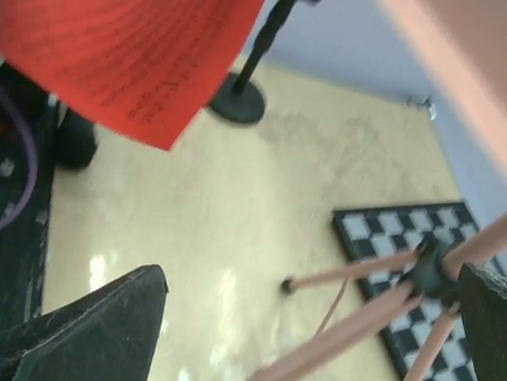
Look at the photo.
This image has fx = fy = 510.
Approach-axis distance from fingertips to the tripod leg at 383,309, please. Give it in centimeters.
approx. 12.0 centimeters
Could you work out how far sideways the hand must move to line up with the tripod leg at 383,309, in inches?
right: 2.0 inches
